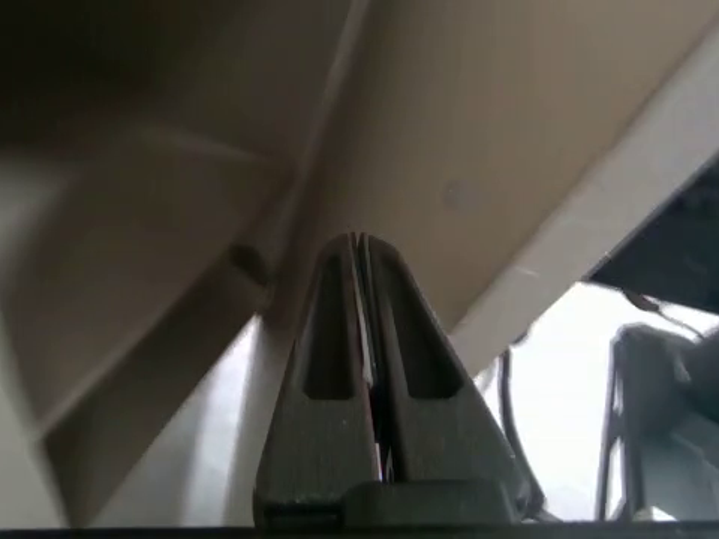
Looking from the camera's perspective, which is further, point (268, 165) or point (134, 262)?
point (268, 165)

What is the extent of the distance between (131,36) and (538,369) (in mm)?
953

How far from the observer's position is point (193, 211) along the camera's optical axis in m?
0.43

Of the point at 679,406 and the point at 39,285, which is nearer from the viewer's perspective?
the point at 39,285

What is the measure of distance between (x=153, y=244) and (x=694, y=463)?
1.633 ft

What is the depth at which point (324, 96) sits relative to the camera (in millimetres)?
459

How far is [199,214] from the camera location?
16.96 inches

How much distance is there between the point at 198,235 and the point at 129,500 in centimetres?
42.1

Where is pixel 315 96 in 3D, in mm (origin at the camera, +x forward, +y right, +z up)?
(458, -42, 163)

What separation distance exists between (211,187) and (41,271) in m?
0.17

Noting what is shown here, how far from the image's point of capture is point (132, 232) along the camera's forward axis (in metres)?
0.38

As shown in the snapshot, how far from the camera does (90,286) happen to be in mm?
337

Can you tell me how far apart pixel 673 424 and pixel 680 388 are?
38mm

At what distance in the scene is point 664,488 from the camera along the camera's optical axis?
1.377ft

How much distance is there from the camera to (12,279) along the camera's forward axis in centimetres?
31.7

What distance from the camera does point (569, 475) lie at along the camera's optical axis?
91.3cm

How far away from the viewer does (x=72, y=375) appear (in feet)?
0.95

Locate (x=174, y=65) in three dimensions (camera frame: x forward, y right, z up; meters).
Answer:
(0.460, -0.179, 0.198)

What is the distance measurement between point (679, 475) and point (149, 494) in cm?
60.1

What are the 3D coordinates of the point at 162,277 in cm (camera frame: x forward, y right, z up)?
(37.0, -15.4, -0.6)

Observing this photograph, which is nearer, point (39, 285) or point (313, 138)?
point (39, 285)
